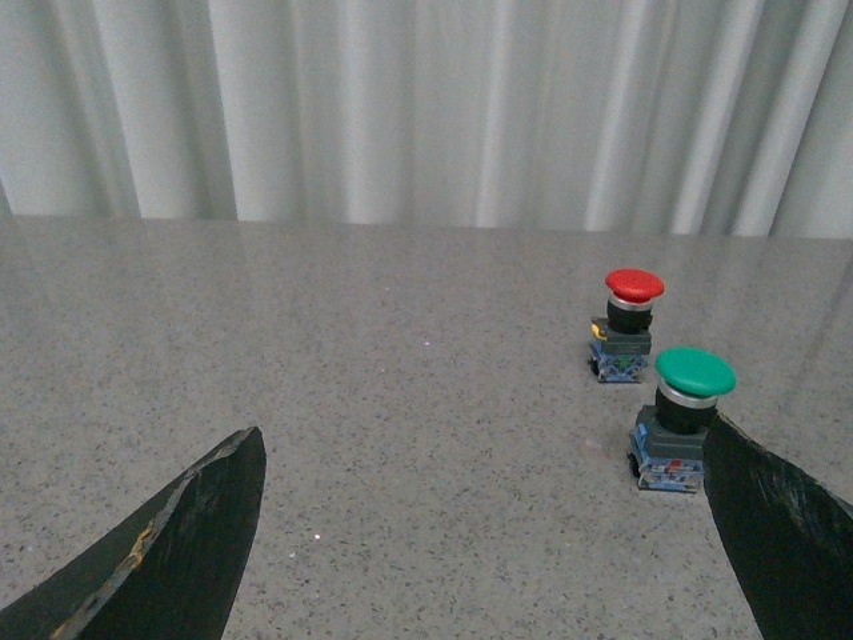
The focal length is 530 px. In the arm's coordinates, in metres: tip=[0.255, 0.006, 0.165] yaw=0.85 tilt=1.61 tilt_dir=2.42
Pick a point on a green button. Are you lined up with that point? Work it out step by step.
Green button: at (691, 370)
Going straight down, the gripper lands: below the image
Error right in the image ≈ 0.122 m
Error up in the image ≈ 0.141 m
Image right, in the arm's axes = (cos(yaw), sin(yaw)) = (cos(0.85), sin(0.85)) = (0.660, 0.751)
Image up, in the arm's axes = (-sin(yaw), cos(yaw)) = (-0.751, 0.660)
Move = error right * image right + error up * image up = 0.122 * (0.660, 0.751) + 0.141 * (-0.751, 0.660) = (-0.025, 0.185) m
Target = tip + move = (0.255, 0.006) + (-0.025, 0.185) = (0.230, 0.191) m
Distance to move = sqrt((-0.025)^2 + 0.185^2) = 0.187 m
Lined up (within 0.02 m)? 0.187 >= 0.02, so no
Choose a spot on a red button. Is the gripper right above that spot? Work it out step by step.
Red button: at (632, 286)
Going straight down, the gripper lands: below the image
Error right in the image ≈ 0.127 m
Error up in the image ≈ 0.240 m
Image right, in the arm's axes = (cos(yaw), sin(yaw)) = (cos(0.85), sin(0.85)) = (0.660, 0.751)
Image up, in the arm's axes = (-sin(yaw), cos(yaw)) = (-0.751, 0.660)
Move = error right * image right + error up * image up = 0.127 * (0.660, 0.751) + 0.240 * (-0.751, 0.660) = (-0.096, 0.254) m
Target = tip + move = (0.255, 0.006) + (-0.096, 0.254) = (0.159, 0.260) m
Distance to move = sqrt((-0.096)^2 + 0.254^2) = 0.272 m
Lined up (within 0.02 m)? 0.272 >= 0.02, so no
